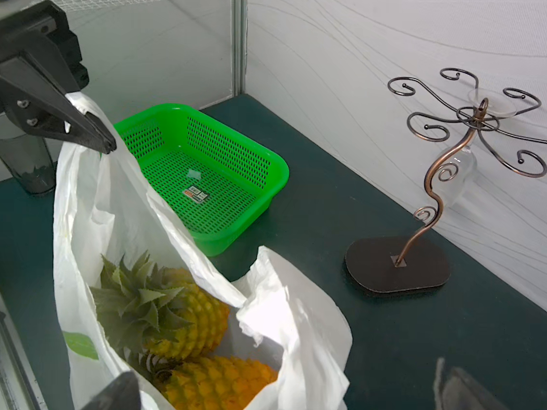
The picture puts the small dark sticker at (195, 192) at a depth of 748 millimeters.
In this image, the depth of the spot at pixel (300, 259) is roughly 654 millimeters.
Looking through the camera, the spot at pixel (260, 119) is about 987 millimeters away.
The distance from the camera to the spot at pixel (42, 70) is 250 millimeters.
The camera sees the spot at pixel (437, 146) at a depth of 661 millimeters.
